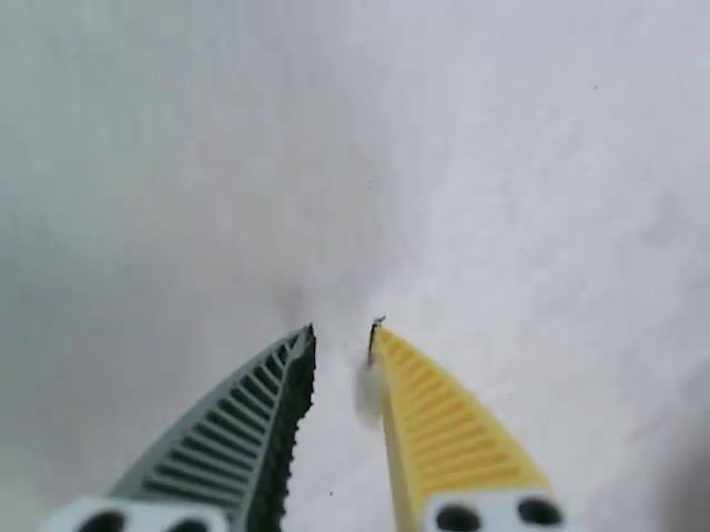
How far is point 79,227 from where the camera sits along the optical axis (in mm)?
133

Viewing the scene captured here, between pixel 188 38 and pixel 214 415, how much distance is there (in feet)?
0.306

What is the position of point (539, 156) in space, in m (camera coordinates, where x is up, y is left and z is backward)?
(0.030, -0.050, -0.136)

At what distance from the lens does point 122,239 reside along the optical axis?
0.439 ft

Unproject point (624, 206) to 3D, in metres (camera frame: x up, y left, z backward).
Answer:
(0.017, -0.074, -0.139)

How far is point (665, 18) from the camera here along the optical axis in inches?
5.17

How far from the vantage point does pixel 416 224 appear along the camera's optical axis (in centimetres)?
13.7

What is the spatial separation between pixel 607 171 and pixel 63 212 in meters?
0.146

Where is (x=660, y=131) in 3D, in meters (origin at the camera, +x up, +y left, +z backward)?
(0.037, -0.083, -0.137)

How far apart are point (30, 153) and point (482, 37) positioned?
12.0 cm

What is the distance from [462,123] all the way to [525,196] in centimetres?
2.6

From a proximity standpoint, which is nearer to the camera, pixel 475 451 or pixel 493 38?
pixel 475 451

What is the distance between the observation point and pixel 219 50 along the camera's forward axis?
5.05 inches

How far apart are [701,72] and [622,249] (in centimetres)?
5.1

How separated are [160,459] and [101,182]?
80 mm

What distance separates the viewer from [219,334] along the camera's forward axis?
0.454ft

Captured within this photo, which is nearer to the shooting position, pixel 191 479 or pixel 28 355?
pixel 191 479

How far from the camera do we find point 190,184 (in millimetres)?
133

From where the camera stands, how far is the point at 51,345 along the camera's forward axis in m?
0.136

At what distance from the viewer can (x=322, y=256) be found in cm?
13.7

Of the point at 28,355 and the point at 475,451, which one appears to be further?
the point at 28,355
